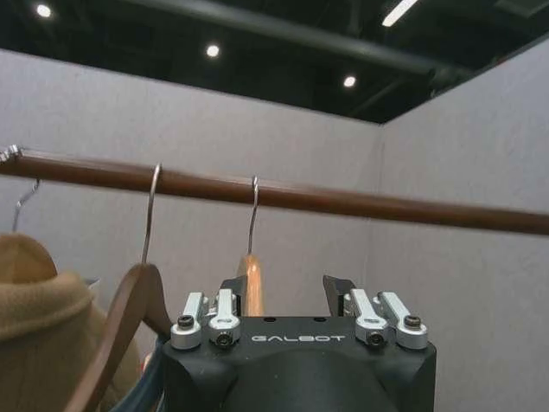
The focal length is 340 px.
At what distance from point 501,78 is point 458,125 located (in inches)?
10.36

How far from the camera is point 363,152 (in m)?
2.321

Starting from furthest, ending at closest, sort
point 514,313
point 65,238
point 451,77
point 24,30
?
point 451,77, point 24,30, point 65,238, point 514,313

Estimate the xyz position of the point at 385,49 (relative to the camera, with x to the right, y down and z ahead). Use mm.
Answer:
(1139, -1608, 3484)

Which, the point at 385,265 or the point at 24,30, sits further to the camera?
the point at 24,30

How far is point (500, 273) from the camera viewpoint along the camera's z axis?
1.328 metres

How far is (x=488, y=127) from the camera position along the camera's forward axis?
1471mm

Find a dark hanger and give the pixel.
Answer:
(119, 337)

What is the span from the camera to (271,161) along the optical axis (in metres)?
2.156

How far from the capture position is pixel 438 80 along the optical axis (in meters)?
3.796

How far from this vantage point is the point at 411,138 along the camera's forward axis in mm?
1997

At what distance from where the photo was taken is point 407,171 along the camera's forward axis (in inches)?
78.32

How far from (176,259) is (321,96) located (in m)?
2.309

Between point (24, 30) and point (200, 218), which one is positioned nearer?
point (200, 218)

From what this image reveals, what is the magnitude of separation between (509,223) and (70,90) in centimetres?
223.7

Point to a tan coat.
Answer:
(36, 346)

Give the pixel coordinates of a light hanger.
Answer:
(250,289)

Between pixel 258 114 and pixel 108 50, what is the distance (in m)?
1.951

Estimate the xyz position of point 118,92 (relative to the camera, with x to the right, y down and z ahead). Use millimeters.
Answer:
(-927, -674, 1982)

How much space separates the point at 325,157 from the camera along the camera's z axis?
224.9 centimetres
